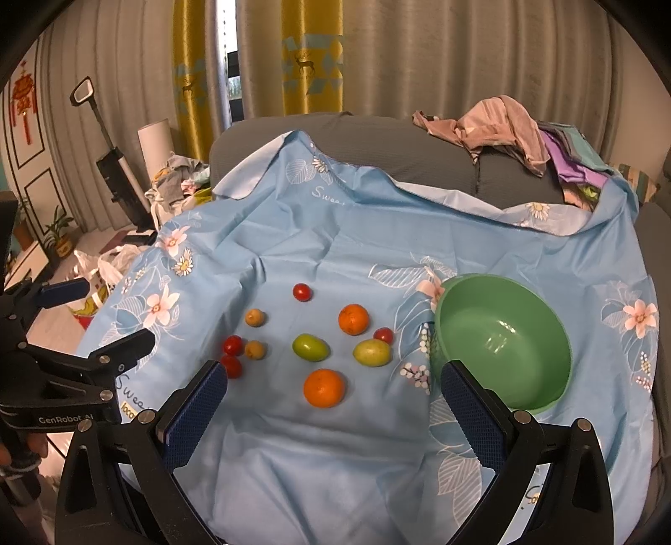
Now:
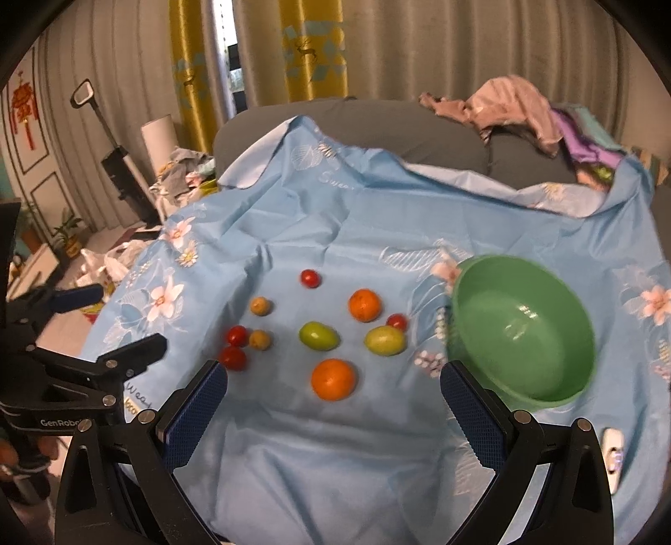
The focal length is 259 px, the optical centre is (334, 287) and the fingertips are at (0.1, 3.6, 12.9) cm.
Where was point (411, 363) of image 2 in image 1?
[397, 374]
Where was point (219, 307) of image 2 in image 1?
[215, 317]
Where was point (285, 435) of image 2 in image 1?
[279, 438]
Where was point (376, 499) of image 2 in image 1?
[366, 499]
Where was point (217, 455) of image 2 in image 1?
[215, 459]
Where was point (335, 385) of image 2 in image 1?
[326, 393]
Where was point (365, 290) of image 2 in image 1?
[355, 305]
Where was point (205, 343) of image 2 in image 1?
[202, 351]
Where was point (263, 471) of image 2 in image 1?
[260, 473]
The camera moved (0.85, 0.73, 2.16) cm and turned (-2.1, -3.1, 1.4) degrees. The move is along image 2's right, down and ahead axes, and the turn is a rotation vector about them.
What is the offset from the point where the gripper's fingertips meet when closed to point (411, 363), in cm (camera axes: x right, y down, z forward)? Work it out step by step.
Match in image 1: (397, 374)
Lens distortion: small
Without the rotation = (397, 374) rotated by (2.1, 3.1, -1.4) degrees = (413, 363)
Parallax in x = 413 - 411 = 2 px, too small to triangulate
Depth by eye ≈ 26.5 cm
Right of the camera ≈ 8.5 cm
Down from the camera ≈ 8.4 cm
From the fingertips = (right, down, depth) - fingertips = (8.5, 8.4, 26.5) - (0.1, 3.6, 12.9) = (8.4, 4.8, 13.6) cm
If I closed now, would that point be between the fingertips? no
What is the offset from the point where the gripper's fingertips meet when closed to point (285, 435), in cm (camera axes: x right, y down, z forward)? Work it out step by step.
Match in image 1: (279, 438)
Lens distortion: large, but it has little effect on this depth
Without the rotation = (279, 438) rotated by (2.1, 3.1, -1.4) degrees = (298, 425)
Parallax in x = 298 - 285 = 13 px
Pixels from centre = 298 - 334 = -36 px
Depth = (focal length * move right - pixels from centre * move ahead) / parallax = (259 * 0.85 - (-36) * 2.16) / 13 = (220.15 - (-77.76)) / 13 = 297.91 / 13 = 22.9 cm
Right of the camera ≈ -4.9 cm
Down from the camera ≈ 15.1 cm
From the fingertips = (right, down, depth) - fingertips = (-4.9, 15.1, 22.9) - (0.1, 3.6, 12.9) = (-5.0, 11.5, 10.0) cm
If I closed now, would that point be between the fingertips? no
